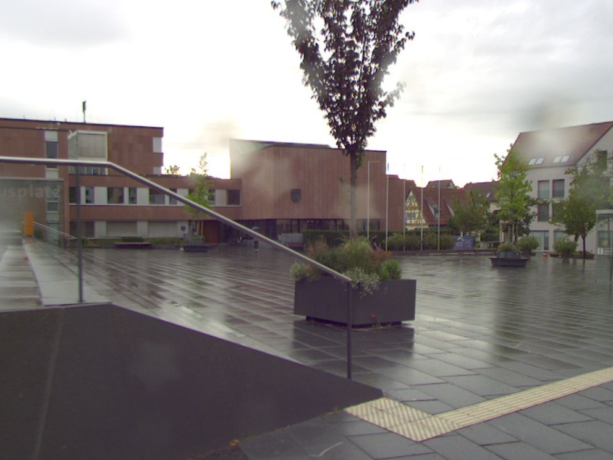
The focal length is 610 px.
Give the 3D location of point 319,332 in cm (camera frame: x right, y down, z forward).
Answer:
(20, 146, 902)

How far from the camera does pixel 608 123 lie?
78846 mm

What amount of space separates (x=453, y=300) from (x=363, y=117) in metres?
6.75

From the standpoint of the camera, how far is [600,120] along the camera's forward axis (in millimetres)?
80082

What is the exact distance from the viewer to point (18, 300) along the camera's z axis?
4.05 meters

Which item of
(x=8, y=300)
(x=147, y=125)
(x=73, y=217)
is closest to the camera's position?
(x=8, y=300)

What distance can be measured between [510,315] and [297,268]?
4745 millimetres

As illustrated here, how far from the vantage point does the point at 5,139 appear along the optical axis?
49.6 meters

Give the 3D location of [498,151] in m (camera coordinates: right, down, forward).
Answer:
(11.29, -4.45, 36.45)

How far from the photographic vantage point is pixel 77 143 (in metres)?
68.2

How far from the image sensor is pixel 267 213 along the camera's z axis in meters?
58.6

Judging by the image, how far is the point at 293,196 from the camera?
190ft

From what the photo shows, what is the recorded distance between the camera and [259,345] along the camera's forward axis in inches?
302

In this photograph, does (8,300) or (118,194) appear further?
(118,194)

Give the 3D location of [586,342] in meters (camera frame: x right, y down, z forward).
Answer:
(4.14, 1.60, 9.12)

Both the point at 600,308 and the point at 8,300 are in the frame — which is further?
the point at 600,308

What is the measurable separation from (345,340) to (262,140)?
63.0m

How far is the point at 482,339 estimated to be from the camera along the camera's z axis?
879cm

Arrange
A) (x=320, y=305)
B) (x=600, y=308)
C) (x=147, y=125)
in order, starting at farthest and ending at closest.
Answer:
(x=147, y=125) → (x=600, y=308) → (x=320, y=305)

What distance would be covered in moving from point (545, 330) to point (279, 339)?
471 centimetres

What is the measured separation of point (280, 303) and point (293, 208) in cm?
4509

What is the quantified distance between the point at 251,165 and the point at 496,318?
51959 mm

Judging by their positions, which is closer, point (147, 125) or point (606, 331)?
point (606, 331)
